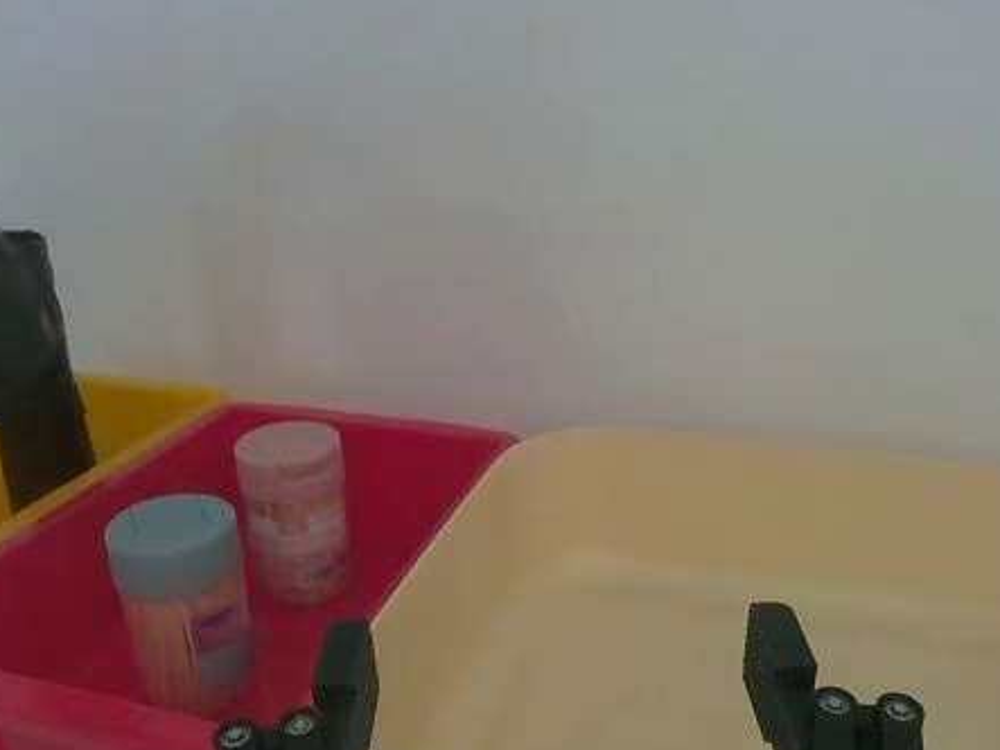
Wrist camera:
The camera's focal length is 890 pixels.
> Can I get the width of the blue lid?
Roughly 4.6cm.
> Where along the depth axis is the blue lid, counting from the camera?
Estimated at 33.5cm.
